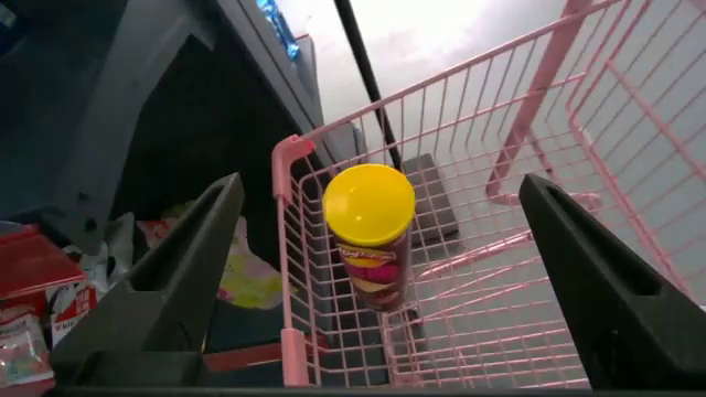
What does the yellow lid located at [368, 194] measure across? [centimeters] 7.1 cm
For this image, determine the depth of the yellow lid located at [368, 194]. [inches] 11.6 in
